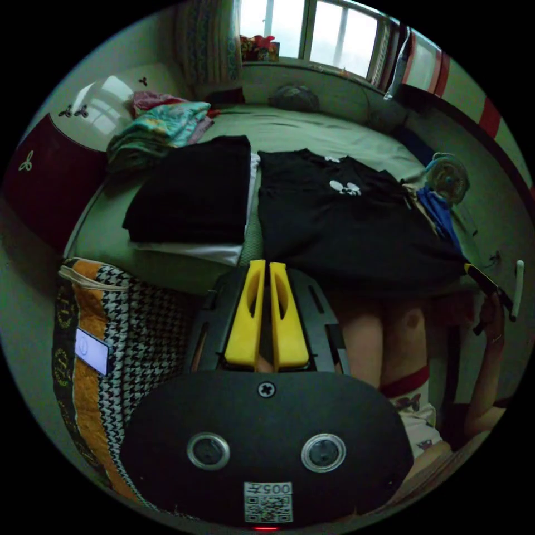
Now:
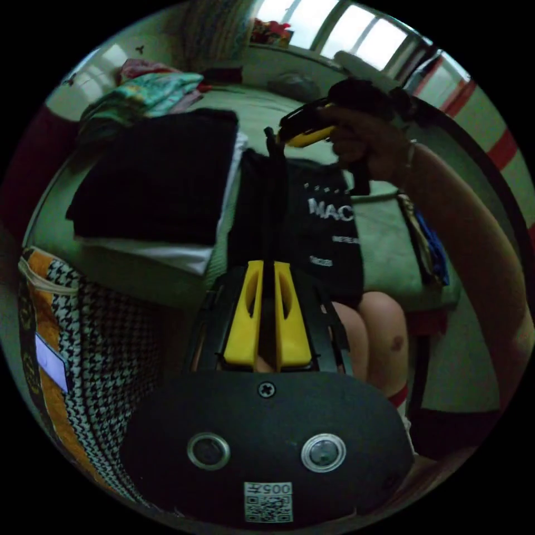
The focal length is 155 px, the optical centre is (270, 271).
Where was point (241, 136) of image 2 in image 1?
[254, 157]
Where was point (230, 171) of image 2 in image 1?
[250, 186]
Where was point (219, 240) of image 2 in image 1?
[246, 239]
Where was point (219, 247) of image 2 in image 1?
[247, 245]
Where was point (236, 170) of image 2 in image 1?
[254, 184]
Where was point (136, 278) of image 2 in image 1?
[181, 273]
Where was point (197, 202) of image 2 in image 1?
[227, 211]
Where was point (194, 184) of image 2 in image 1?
[224, 198]
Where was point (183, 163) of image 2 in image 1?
[212, 183]
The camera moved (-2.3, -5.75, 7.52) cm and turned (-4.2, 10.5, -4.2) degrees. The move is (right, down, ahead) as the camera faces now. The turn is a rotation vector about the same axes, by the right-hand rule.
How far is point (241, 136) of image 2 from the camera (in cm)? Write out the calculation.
In image 1: (254, 157)
Lens distortion: too large to triangulate
Depth by eye ≈ 36.6 cm
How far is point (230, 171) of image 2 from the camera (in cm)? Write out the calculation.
In image 1: (250, 186)
Lens distortion: too large to triangulate
Depth by eye ≈ 34.1 cm
